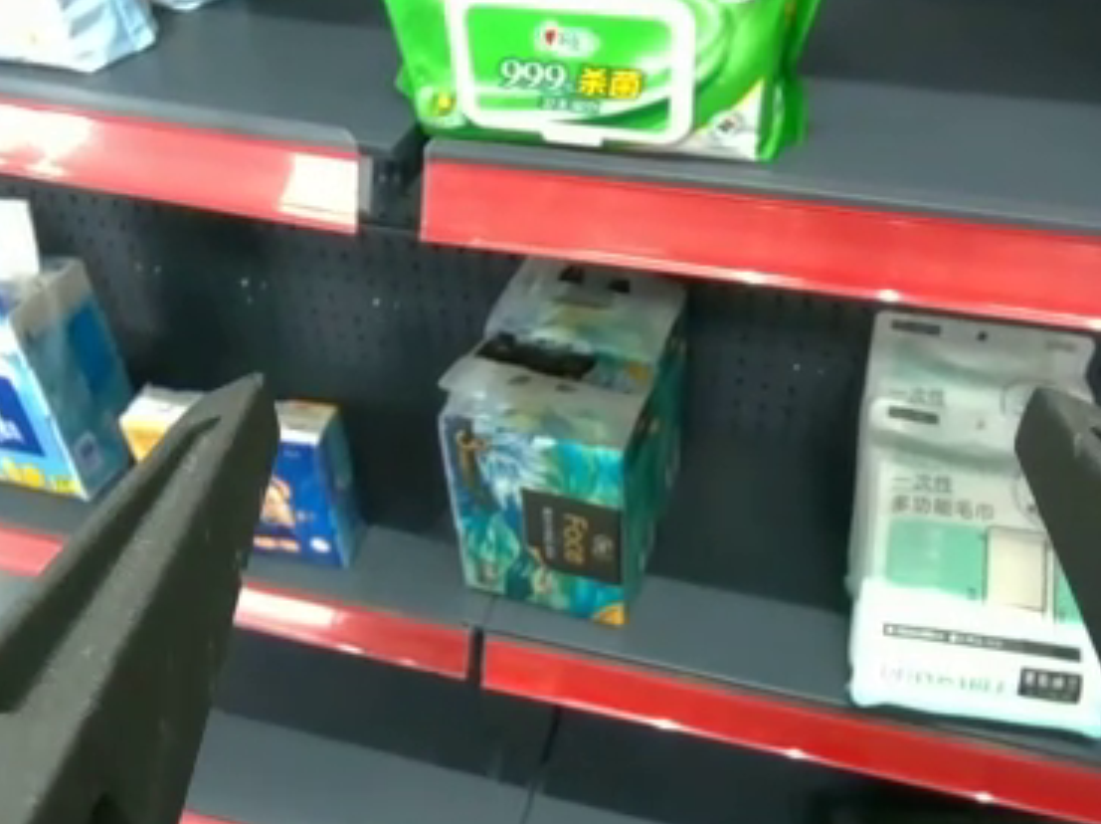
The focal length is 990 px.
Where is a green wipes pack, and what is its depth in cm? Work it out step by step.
Position in the image: (589, 31)
Endpoints: (395, 34), (807, 34)
Size in the image = 807 - 395 = 412 px
Real size: about 19.0 cm
Distance = focal length * real size / size in the image = 990 * 19.0 / 412 = 45.7 cm
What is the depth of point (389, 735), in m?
1.040
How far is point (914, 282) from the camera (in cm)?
44.5
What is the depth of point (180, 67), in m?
0.541
